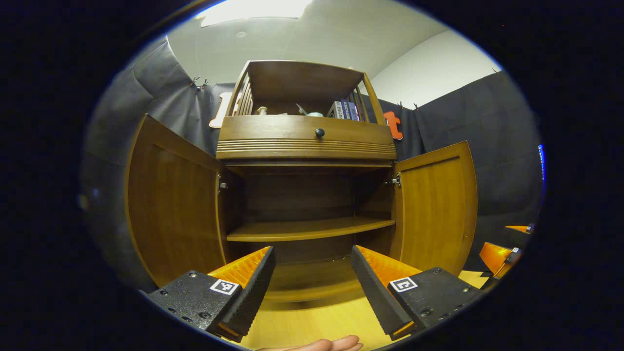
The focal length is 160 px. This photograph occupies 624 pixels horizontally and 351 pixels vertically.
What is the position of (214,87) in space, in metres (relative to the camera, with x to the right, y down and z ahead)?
(-0.588, -0.622, 0.651)

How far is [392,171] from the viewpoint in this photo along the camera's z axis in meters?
0.427

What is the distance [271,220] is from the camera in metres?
0.653

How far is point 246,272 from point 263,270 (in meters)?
0.014

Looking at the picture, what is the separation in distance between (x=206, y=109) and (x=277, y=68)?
0.459 metres

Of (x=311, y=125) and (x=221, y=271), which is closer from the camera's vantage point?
(x=221, y=271)

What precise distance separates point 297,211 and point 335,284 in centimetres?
40.3

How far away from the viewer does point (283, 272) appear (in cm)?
60.7

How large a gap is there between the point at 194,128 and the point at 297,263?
0.943 m

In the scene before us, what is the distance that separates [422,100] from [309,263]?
1420mm

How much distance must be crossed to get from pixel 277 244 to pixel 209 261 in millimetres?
456

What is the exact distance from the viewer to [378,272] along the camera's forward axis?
0.085m

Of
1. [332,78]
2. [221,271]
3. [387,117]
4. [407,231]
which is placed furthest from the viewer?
[387,117]

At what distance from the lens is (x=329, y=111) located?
0.721 m

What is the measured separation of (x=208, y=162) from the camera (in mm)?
297

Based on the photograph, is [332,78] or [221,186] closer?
[221,186]

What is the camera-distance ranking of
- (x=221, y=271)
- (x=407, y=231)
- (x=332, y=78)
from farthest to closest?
(x=332, y=78) → (x=407, y=231) → (x=221, y=271)

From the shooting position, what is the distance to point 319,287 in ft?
1.563

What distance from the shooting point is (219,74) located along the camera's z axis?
2.449ft

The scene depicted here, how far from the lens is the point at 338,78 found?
56.8 cm

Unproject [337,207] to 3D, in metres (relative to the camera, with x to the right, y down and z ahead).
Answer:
(0.117, 0.154, 0.689)

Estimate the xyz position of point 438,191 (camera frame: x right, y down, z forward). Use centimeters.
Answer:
(27.2, 3.3, 25.1)

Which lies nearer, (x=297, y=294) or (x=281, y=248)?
(x=297, y=294)
